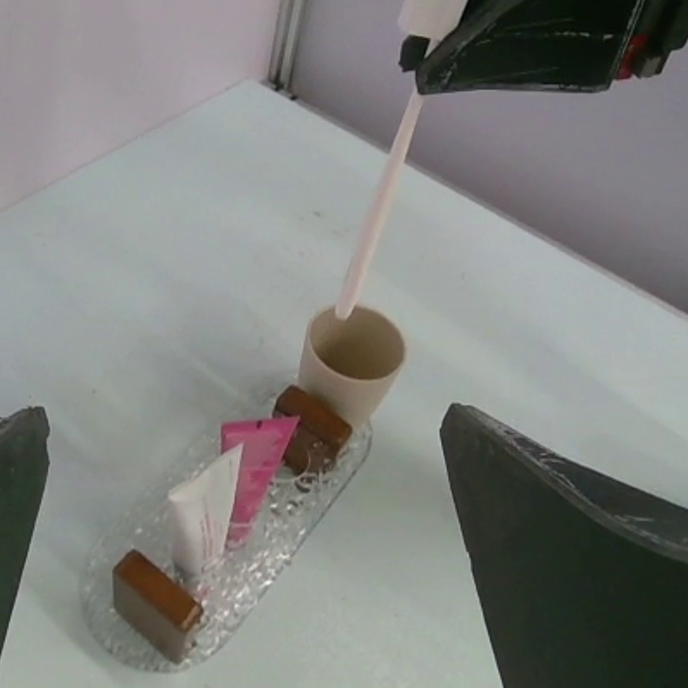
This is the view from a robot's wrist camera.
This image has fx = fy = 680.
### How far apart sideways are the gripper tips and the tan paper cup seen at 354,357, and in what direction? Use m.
0.085 m to the right

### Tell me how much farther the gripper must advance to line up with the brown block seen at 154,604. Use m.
about 0.046 m

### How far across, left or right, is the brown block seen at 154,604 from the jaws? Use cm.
5.7 cm to the left

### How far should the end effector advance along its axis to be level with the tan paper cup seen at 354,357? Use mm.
about 252 mm

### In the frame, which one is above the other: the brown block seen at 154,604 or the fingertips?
the fingertips

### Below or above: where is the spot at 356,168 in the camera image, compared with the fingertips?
above

